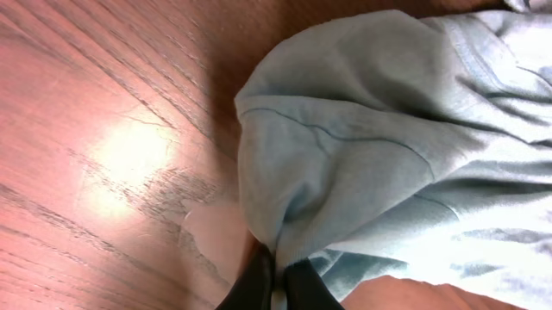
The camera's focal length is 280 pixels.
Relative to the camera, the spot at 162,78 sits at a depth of 12.7 cm.
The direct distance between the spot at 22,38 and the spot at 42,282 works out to 12.3 cm.
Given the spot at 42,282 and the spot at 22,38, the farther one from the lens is the spot at 42,282.
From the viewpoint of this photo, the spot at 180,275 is 16.3 cm away.
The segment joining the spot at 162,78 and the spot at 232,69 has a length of 3.2 cm.
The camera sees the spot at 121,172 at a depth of 13.7 cm.
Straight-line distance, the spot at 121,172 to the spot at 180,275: 7.0 cm.
